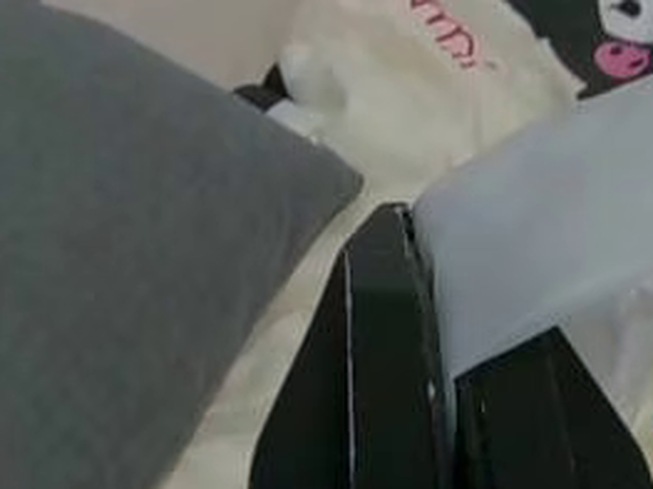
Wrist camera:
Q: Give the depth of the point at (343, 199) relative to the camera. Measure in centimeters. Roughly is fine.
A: 50
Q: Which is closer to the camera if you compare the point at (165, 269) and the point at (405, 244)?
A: point at (405, 244)
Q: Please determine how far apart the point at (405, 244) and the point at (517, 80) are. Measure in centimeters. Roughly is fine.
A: 56
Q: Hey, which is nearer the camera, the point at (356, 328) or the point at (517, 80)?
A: point at (356, 328)
